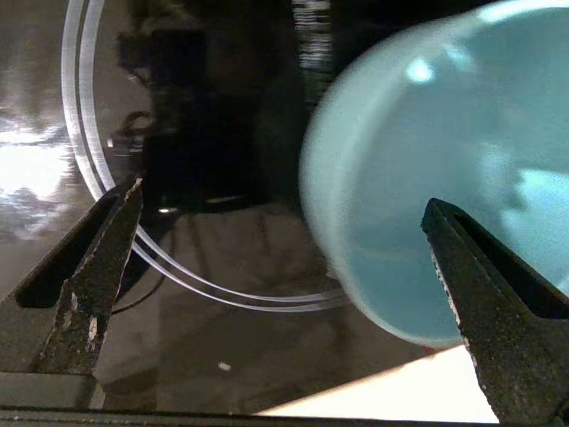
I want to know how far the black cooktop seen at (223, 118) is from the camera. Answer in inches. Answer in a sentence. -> From the viewpoint of this photo, the black cooktop seen at (223, 118) is 5.8in away.
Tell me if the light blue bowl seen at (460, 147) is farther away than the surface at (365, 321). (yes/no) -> no
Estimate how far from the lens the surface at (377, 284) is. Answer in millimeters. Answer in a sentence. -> Measured from the camera, the surface at (377, 284) is 157mm away.
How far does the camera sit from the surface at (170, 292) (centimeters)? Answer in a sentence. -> The camera sees the surface at (170, 292) at a depth of 16.8cm.
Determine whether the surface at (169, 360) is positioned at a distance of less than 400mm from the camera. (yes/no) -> yes
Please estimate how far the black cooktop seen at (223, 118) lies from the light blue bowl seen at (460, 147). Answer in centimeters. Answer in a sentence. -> Measured in 3D, the distance from the black cooktop seen at (223, 118) to the light blue bowl seen at (460, 147) is 10.6cm.
